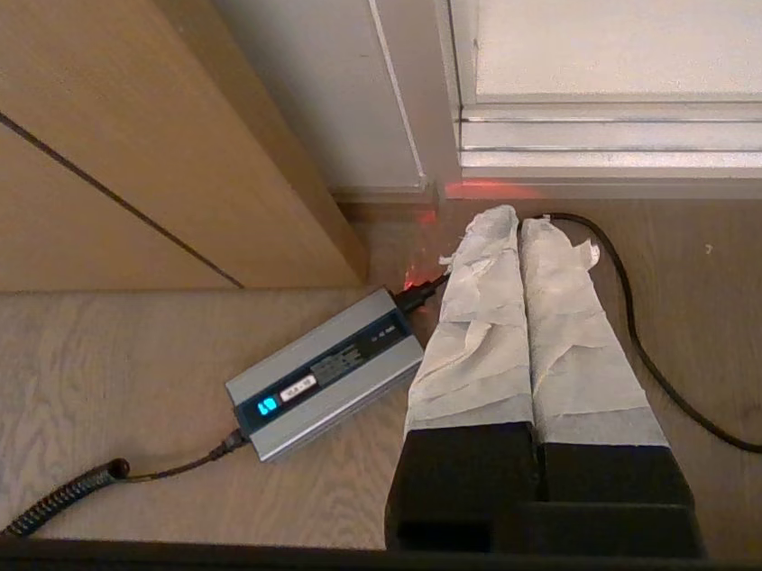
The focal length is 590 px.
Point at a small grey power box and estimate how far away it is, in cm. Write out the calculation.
Pixel: (333, 371)
Edge pixels: (241, 427), (408, 325)
Span in pixels = sqrt((408 - 241)^2 + (427 - 325)^2) = 196 px
Actual span: about 22.0 cm
Distance = focal length * actual span / span in pixels = 590 * 22.0 / 196 = 66.2 cm
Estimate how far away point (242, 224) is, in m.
0.558
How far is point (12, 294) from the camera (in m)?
0.801
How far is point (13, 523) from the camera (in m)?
0.682
